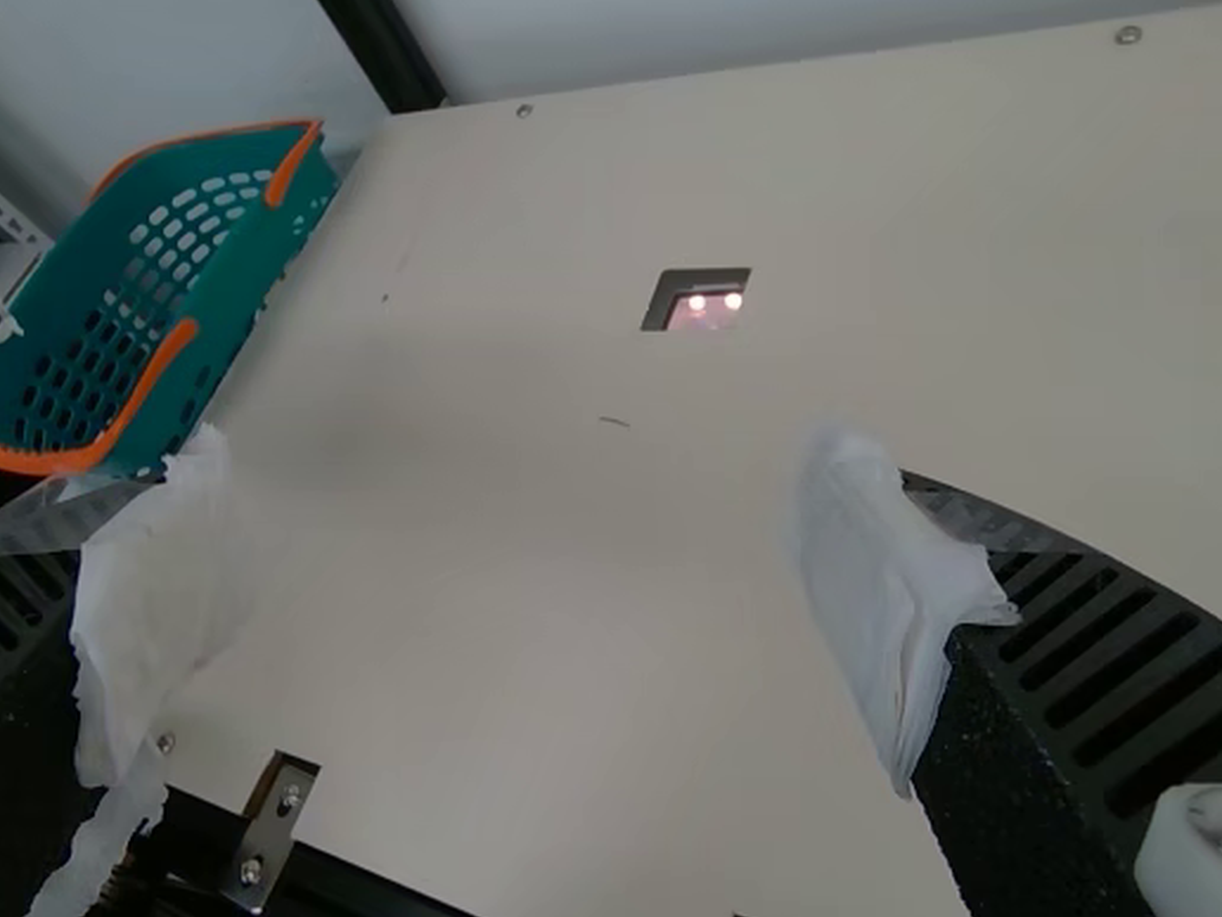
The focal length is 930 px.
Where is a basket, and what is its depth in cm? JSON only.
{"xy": [138, 311], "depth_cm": 93.8}
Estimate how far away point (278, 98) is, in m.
0.966
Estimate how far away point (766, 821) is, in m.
0.411
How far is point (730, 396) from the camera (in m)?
0.537
